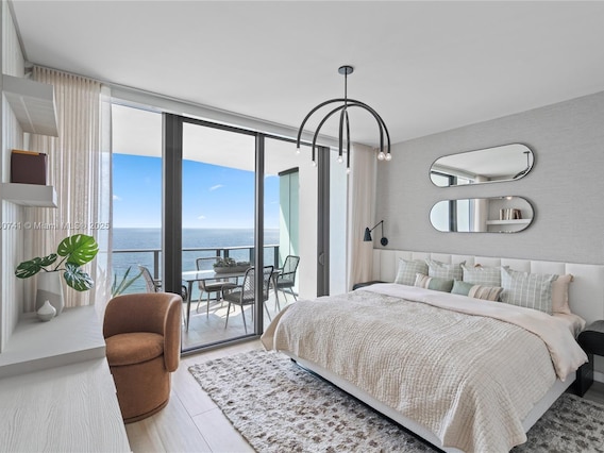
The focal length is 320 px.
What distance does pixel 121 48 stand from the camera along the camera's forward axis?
235 cm

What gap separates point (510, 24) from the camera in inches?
78.6

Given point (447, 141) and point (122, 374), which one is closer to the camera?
point (122, 374)

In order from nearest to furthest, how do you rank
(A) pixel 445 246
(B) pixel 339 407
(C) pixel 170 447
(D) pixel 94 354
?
(D) pixel 94 354
(C) pixel 170 447
(B) pixel 339 407
(A) pixel 445 246

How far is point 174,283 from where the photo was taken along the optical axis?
3.40 m

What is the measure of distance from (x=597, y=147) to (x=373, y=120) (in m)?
2.17

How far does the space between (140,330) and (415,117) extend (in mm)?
3524

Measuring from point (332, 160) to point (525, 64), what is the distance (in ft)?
9.37

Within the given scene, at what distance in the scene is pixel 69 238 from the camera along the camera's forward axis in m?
2.40

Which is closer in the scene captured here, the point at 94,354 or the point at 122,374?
the point at 94,354

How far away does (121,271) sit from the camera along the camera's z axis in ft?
12.3

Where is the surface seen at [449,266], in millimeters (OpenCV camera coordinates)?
(1748, 471, 3756)

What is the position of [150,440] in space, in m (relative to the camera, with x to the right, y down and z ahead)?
(-0.99, 1.40, 2.14)

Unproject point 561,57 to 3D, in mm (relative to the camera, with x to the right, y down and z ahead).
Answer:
(1947, -1262, 2340)

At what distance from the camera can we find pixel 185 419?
7.78ft

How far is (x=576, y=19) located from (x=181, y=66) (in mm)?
2734

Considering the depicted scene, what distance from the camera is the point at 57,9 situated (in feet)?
6.39

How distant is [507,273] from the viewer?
10.3 ft

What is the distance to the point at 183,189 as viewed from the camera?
11.6 ft

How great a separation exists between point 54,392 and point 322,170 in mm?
4006

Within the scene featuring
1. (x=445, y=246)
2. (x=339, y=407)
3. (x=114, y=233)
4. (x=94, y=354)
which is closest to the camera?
(x=94, y=354)

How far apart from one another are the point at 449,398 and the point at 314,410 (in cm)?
110

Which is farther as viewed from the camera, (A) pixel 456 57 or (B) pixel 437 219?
(B) pixel 437 219
